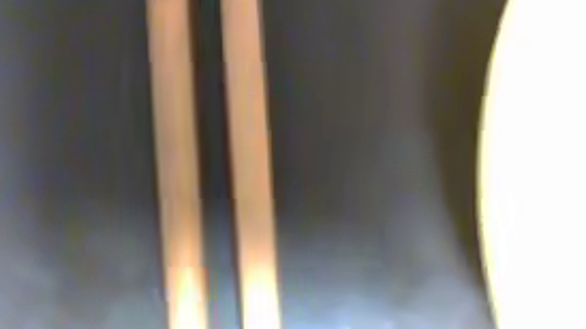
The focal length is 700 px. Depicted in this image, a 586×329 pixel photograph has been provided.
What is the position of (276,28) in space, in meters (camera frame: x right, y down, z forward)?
(-0.003, -0.026, 0.137)

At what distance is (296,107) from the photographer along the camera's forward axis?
137 mm

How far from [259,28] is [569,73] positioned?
0.060 m

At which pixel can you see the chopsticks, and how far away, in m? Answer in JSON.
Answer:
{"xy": [178, 112], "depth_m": 0.135}

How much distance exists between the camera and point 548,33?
13.3 centimetres

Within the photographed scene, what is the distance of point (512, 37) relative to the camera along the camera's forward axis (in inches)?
5.08

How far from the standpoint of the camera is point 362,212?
0.139m

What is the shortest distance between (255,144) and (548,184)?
0.187 feet

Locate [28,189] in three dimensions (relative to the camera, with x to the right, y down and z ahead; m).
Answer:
(-0.052, 0.005, 0.133)

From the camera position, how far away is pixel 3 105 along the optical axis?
5.19 inches

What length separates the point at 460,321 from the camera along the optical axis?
0.142 m

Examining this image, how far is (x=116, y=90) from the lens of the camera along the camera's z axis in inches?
5.28

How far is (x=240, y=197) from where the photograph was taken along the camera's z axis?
0.445 feet

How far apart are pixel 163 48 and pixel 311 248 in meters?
0.049
